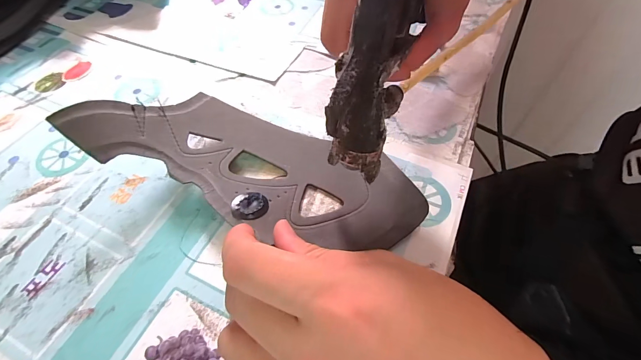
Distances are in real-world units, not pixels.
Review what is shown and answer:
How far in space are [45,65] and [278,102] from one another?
239 mm

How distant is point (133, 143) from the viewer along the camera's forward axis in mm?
206

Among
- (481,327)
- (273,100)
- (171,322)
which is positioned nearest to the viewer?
(481,327)

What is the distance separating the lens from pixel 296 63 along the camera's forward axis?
0.306 metres

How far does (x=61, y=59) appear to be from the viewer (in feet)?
1.037

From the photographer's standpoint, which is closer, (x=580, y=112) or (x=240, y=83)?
(x=240, y=83)

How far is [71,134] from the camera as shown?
186mm

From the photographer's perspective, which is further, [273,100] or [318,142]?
[273,100]

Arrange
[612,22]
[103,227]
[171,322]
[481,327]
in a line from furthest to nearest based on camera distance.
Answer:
[612,22]
[103,227]
[171,322]
[481,327]

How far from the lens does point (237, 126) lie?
0.243 metres

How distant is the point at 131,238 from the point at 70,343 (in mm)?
63

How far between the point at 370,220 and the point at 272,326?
102 mm

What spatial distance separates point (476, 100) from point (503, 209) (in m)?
0.196

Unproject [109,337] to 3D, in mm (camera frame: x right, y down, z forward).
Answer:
(-117, 87, 176)

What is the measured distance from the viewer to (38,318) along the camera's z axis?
0.182 m

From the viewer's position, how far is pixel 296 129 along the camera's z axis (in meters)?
0.262

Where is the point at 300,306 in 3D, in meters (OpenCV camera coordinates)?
(-0.007, 0.047, 0.118)

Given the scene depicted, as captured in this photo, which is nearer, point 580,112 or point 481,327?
point 481,327

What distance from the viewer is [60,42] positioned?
1.097 ft

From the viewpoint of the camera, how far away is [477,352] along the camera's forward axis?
0.413 ft

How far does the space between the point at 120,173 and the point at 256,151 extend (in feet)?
0.336

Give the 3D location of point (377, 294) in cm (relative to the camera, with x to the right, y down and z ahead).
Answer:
(2.2, 4.3, 11.9)

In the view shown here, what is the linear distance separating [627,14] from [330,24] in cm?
77.2
